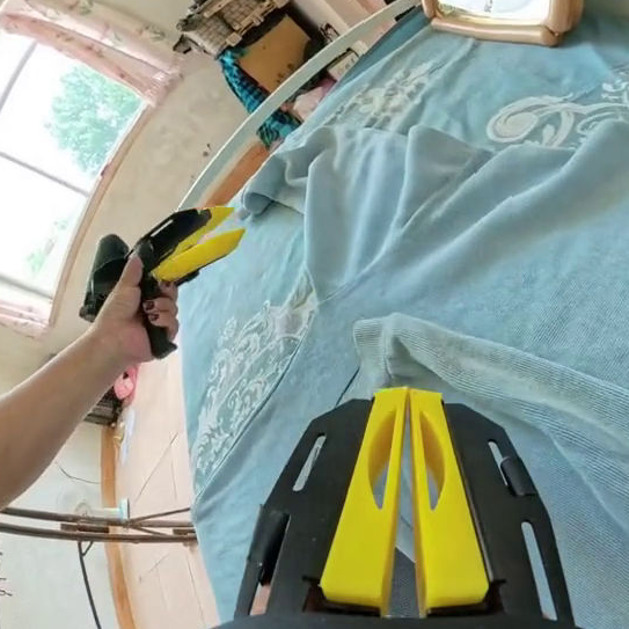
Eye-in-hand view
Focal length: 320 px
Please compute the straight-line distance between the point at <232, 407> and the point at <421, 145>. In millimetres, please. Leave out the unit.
400
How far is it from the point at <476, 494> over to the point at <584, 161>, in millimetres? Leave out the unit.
286
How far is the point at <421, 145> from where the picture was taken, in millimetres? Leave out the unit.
324
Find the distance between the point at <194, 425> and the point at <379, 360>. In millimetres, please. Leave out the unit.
387
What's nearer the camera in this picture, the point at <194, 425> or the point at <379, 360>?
point at <379, 360>
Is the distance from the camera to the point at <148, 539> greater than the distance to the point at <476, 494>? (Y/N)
Y.
